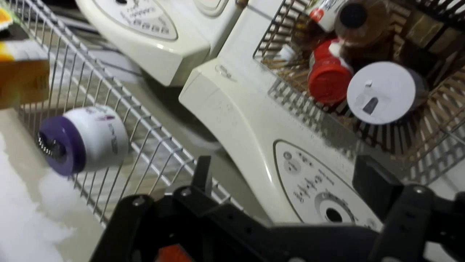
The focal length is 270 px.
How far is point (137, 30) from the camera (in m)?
0.664
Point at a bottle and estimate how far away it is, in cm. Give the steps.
Pixel: (81, 139)
Edges: (73, 109), (91, 171)
Apparent span = √((91 - 73)² + (171 - 109)²) = 65 px
Actual span ≈ 9.5 cm
Depth = focal length · actual span / apparent span = 270 · 9.5 / 65 = 39.5 cm
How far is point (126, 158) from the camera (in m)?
0.483
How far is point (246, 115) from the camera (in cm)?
56.4
